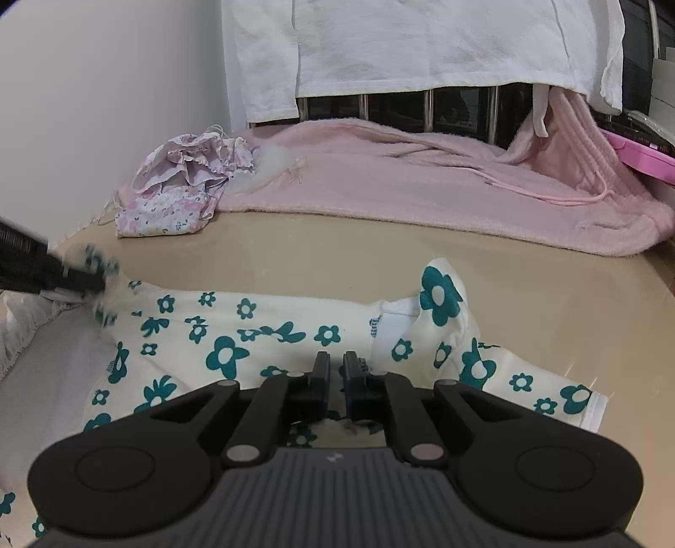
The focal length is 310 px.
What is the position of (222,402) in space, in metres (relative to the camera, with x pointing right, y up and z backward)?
(-0.030, -0.030, -0.074)

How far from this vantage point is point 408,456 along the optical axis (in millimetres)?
55

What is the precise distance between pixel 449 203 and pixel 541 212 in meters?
0.128

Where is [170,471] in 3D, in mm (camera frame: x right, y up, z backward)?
(-32, -35, -46)

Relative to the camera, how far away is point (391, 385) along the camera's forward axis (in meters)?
0.089

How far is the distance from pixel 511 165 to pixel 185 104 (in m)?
0.720

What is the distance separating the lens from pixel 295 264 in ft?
0.901

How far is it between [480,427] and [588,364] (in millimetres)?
171

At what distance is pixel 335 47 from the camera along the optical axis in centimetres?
45.9

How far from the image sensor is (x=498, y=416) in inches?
2.69

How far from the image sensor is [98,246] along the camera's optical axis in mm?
348

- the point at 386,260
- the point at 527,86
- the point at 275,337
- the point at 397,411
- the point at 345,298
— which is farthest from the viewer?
the point at 527,86

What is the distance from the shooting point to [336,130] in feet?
1.804

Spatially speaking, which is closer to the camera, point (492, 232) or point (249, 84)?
point (492, 232)

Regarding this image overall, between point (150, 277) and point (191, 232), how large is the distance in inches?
3.45

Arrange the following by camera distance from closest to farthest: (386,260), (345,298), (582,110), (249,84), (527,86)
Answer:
(345,298), (386,260), (582,110), (527,86), (249,84)

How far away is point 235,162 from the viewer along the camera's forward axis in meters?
0.414

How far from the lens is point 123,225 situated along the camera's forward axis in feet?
1.134

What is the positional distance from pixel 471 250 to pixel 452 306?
6.75 inches

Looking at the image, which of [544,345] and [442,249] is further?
[442,249]

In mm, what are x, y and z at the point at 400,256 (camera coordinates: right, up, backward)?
(56, 28, -279)

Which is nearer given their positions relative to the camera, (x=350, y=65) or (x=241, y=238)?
(x=241, y=238)

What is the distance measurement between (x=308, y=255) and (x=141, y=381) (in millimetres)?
183
